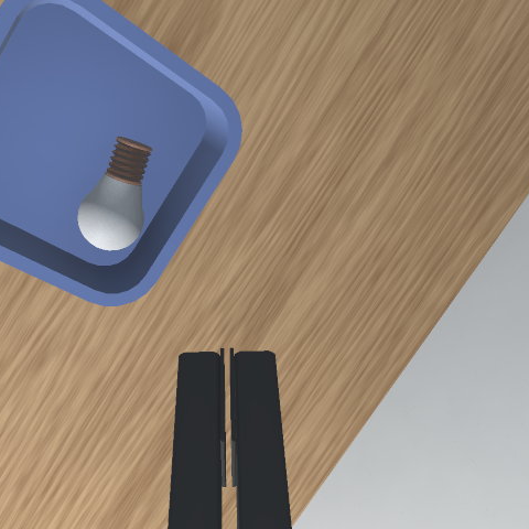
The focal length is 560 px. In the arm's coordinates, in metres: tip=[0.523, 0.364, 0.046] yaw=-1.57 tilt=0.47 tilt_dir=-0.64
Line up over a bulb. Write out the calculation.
Bulb: at (117, 198)
Going straight down, the gripper lands at: (125, 199)
Error right in the picture ≈ -0.004 m
Error up in the picture ≈ 0.001 m
Picture right, in the arm's axes = (cos(yaw), sin(yaw)) = (cos(-1.57), sin(-1.57)) = (0.001, -1.000)
Picture up, in the arm's axes = (-sin(yaw), cos(yaw)) = (1.000, 0.001)
Move = error right * picture right + error up * picture up = -0.004 * (0.001, -1.000) + 0.001 * (1.000, 0.001) = (0.001, 0.004) m
Goal = tip + move = (0.523, 0.364) + (0.001, 0.004) = (0.524, 0.368) m
Length of the move = sqrt(0.001^2 + 0.004^2) = 0.004 m
Already lined up (within 0.02 m)? 0.004 < 0.02, so yes
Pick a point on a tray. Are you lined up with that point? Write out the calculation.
Tray: at (67, 144)
Going straight down, the gripper lands at: (125, 199)
Error right in the picture ≈ -0.021 m
Error up in the picture ≈ 0.021 m
Picture right, in the arm's axes = (cos(yaw), sin(yaw)) = (cos(-1.57), sin(-1.57)) = (0.001, -1.000)
Picture up, in the arm's axes = (-sin(yaw), cos(yaw)) = (1.000, 0.001)
Move = error right * picture right + error up * picture up = -0.021 * (0.001, -1.000) + 0.021 * (1.000, 0.001) = (0.021, 0.021) m
Goal = tip + move = (0.523, 0.364) + (0.021, 0.021) = (0.544, 0.385) m
Length of the move = sqrt(0.021^2 + 0.021^2) = 0.030 m
Lined up (within 0.02 m)? 0.030 >= 0.02, so no
